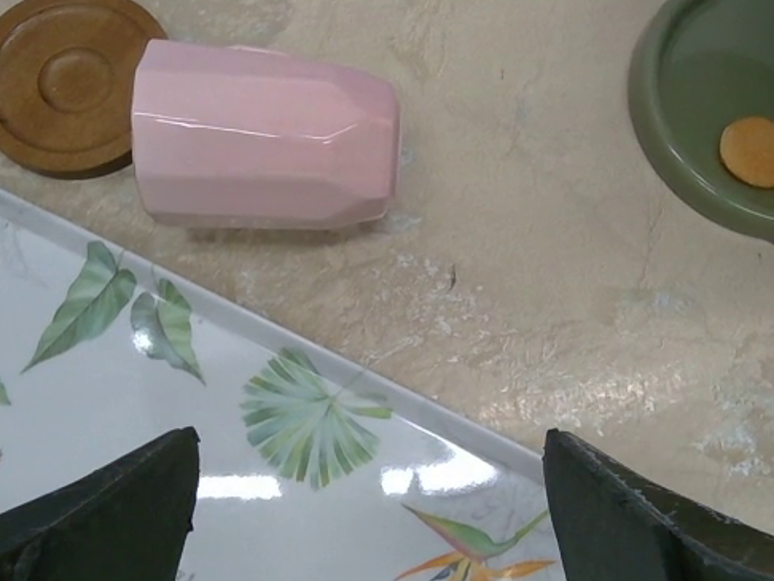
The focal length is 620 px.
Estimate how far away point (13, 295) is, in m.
0.312
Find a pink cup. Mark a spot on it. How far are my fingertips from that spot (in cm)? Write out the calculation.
Where the fingertips would meet: at (368, 442), depth: about 14.8 cm
Pink cup: at (250, 136), depth: about 25.7 cm
Forward = object depth - fingertip depth = 25.7 - 14.8 = 10.9 cm
Right of the fingertips: about -5.5 cm
Down from the fingertips: about -10.9 cm
Total distance = sqrt(forward^2 + right^2 + down^2) = sqrt(10.9^2 + (-5.5)^2 + (-10.9)^2) = 16.4 cm
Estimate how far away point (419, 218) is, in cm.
33.4
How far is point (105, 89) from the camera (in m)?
0.334
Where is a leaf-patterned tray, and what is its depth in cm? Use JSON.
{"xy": [370, 572], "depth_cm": 29.3}
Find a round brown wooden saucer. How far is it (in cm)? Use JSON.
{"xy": [51, 72], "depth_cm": 33.4}
